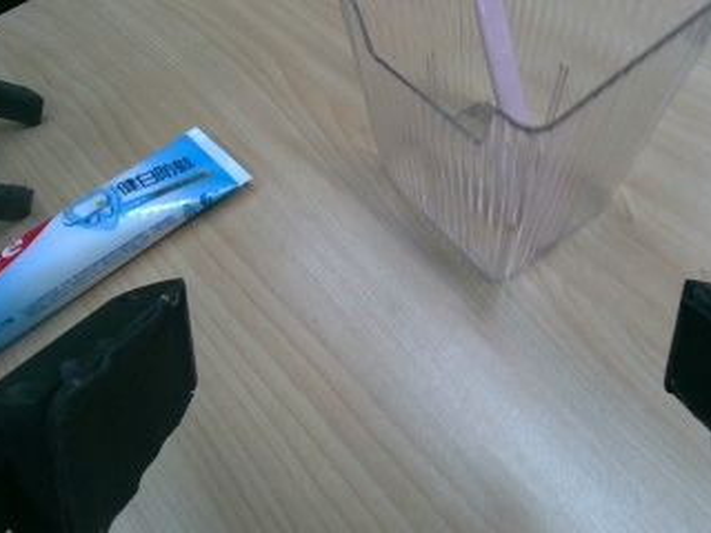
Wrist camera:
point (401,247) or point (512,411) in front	Point (512,411).
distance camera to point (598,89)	134 mm.
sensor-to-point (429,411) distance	204 mm.
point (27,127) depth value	343 mm.
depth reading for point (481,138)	158 mm.
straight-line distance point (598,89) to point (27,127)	363 mm.
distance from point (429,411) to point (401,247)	83 mm.
